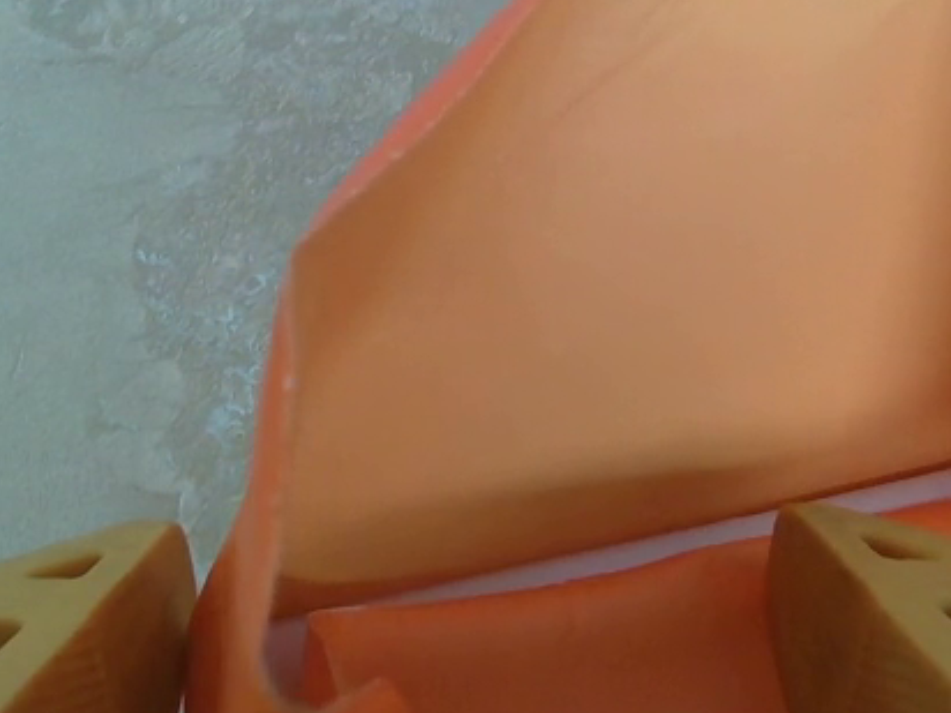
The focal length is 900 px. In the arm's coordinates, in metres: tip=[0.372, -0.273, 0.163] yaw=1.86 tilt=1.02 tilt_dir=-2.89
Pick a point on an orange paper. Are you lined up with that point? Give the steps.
Orange paper: pixel (806, 197)
Spot straight below the gripper: (473, 552)
Offset right in the picture ≈ 0.029 m
Offset up in the picture ≈ 0.027 m
Picture right, in the arm's axes = (cos(yaw), sin(yaw)) = (cos(1.86), sin(1.86)) = (-0.285, 0.958)
Picture up, in the arm's axes = (-sin(yaw), cos(yaw)) = (-0.958, -0.285)
Move = offset right · picture right + offset up · picture up = 0.029 · (-0.285, 0.958) + 0.027 · (-0.958, -0.285) = (-0.034, 0.020) m
Goal = tip + move = (0.372, -0.273) + (-0.034, 0.020) = (0.338, -0.253) m
Length of the move = √((-0.034)² + 0.020²) = 0.039 m
Lined up (within 0.02 m)? 0.039 ≥ 0.02, so no
